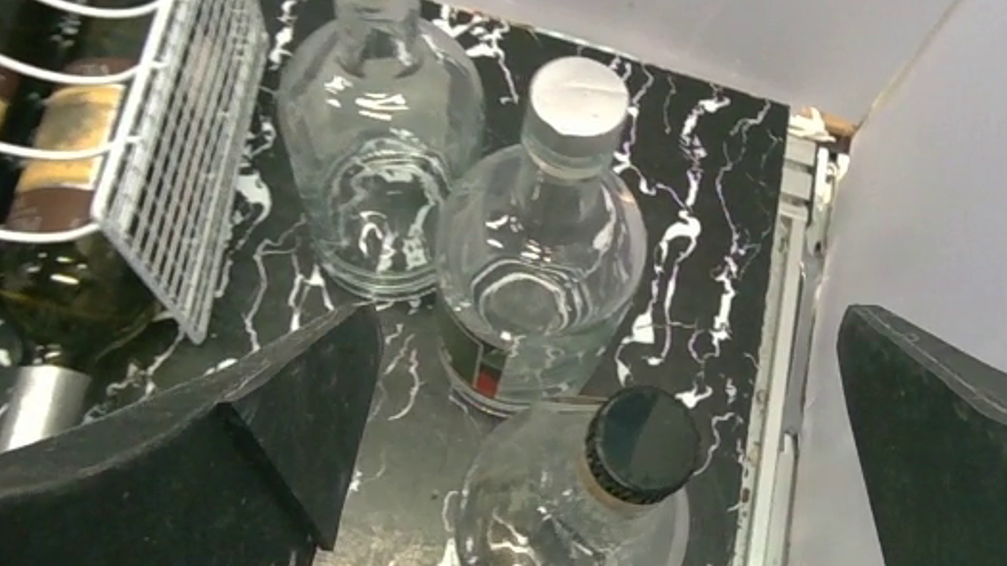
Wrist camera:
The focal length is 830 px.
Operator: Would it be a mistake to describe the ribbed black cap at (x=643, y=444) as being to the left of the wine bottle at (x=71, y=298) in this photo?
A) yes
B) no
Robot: A
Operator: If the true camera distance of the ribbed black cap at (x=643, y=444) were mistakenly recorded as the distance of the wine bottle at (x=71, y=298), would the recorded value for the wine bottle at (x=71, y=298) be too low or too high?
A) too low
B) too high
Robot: A
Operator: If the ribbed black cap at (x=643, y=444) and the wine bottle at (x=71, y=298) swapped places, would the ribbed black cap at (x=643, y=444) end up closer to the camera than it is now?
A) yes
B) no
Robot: B
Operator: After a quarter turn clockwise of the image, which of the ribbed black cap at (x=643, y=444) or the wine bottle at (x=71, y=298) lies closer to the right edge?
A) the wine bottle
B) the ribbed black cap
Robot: A
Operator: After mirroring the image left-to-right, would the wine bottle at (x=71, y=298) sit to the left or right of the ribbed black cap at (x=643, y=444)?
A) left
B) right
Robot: B
